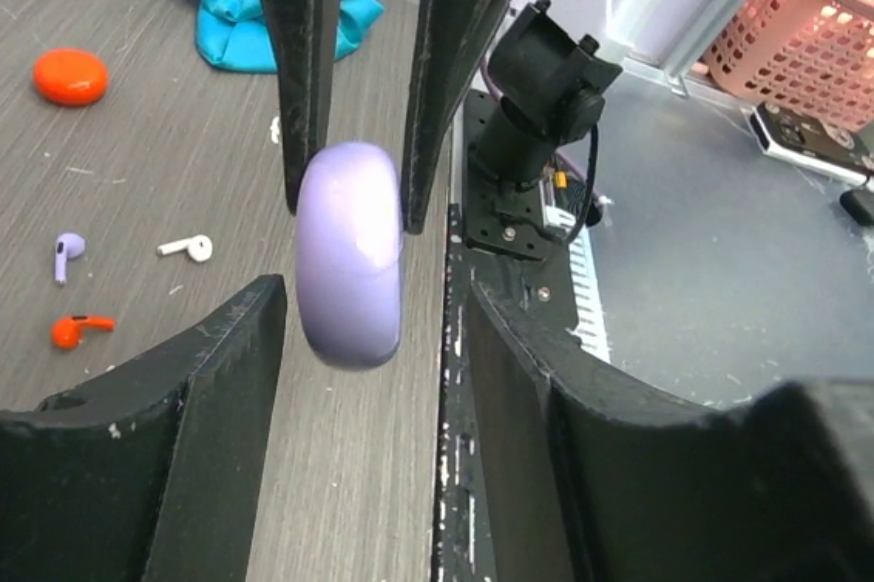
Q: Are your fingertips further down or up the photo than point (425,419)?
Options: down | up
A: up
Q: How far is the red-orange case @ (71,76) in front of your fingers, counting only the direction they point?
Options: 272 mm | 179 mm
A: 272 mm
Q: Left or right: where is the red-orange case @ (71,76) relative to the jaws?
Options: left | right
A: left
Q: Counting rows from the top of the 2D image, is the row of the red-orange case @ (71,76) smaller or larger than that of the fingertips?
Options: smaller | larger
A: smaller
